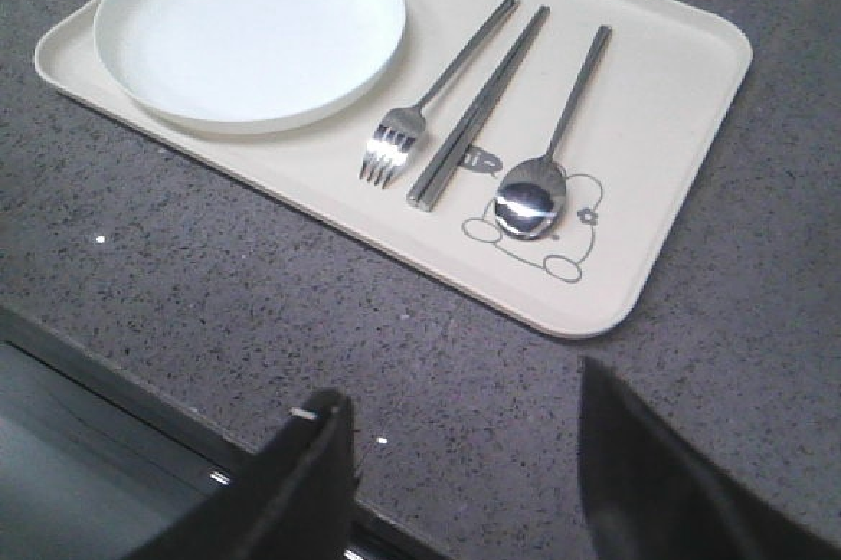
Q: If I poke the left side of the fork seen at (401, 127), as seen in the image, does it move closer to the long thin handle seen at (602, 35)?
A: yes
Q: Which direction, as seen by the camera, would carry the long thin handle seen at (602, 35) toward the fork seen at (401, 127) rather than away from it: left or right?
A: left
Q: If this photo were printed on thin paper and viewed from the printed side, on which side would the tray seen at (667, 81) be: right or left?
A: right
